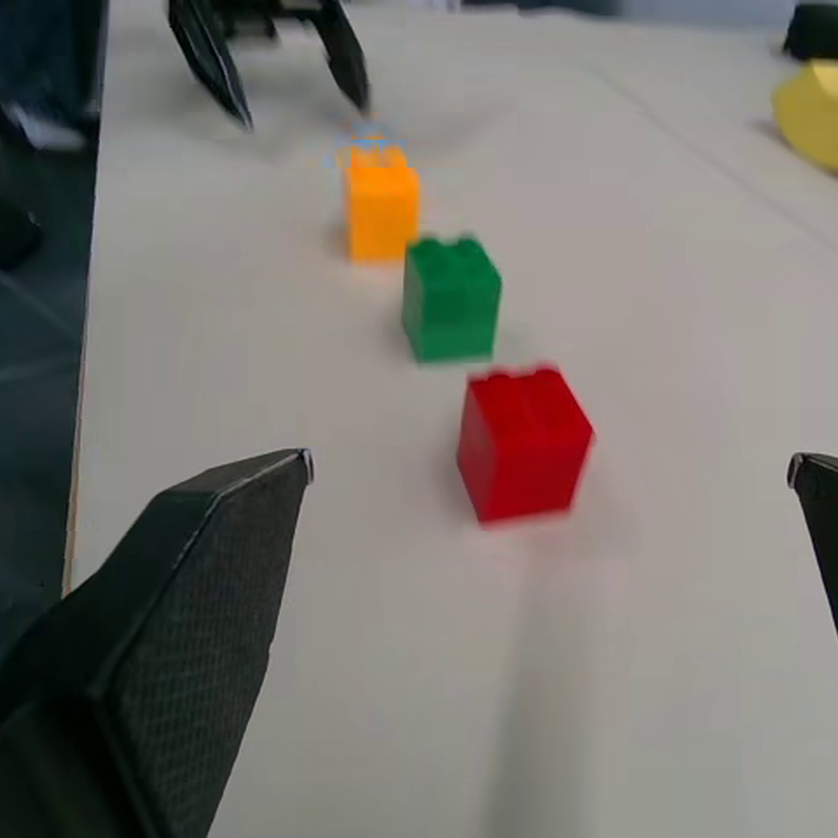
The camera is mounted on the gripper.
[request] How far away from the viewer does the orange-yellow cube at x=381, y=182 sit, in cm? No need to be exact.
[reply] 30 cm
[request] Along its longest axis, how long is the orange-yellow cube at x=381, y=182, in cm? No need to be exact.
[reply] 5 cm
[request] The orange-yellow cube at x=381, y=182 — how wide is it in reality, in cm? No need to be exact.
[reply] 3 cm
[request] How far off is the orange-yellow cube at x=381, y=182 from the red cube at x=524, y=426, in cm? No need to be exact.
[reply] 16 cm
